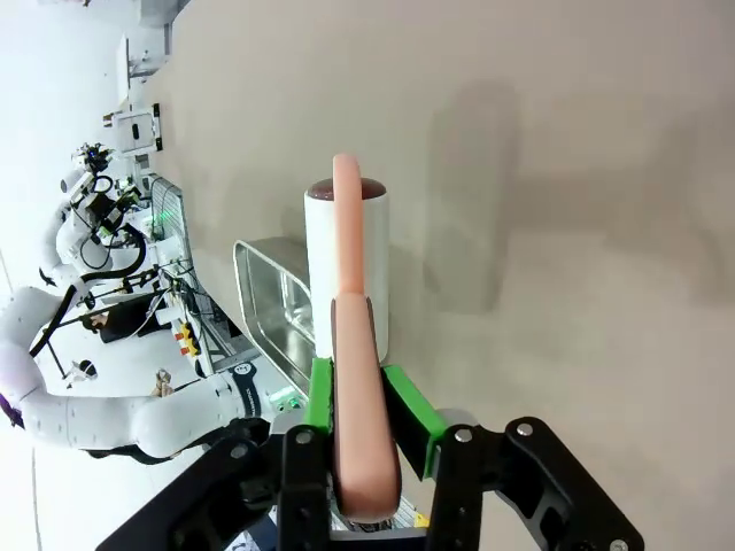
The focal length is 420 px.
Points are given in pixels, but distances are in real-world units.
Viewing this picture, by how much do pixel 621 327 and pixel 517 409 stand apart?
0.316ft

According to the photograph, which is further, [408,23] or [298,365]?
[298,365]

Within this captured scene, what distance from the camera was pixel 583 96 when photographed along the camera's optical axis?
166mm

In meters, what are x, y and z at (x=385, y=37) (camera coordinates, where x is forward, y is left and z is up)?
(0.257, -0.011, 0.171)

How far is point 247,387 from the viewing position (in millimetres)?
840

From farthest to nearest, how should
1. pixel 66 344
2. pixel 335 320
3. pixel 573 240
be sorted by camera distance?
1. pixel 66 344
2. pixel 573 240
3. pixel 335 320

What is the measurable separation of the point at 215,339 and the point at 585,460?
6.599 ft

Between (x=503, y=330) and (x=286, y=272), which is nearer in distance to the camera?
(x=503, y=330)

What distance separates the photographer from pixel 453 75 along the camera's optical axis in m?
0.224

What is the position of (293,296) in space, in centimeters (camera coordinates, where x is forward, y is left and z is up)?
(48.1, 8.9, -1.7)

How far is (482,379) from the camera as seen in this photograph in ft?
0.886

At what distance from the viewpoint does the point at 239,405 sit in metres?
0.823

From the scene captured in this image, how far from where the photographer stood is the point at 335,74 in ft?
1.024

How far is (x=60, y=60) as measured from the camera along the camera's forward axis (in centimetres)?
286.0

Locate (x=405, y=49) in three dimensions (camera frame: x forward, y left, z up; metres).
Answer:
(0.246, -0.024, 0.153)

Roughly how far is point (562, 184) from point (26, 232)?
4725 millimetres

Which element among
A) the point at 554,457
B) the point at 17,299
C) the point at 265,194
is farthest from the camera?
the point at 17,299

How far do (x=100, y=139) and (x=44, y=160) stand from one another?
650mm

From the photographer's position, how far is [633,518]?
0.188 meters

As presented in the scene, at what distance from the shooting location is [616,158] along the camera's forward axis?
163 mm

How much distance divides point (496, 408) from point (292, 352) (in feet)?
0.810

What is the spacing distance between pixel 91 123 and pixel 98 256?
3.664 metres

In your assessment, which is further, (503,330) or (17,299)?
(17,299)
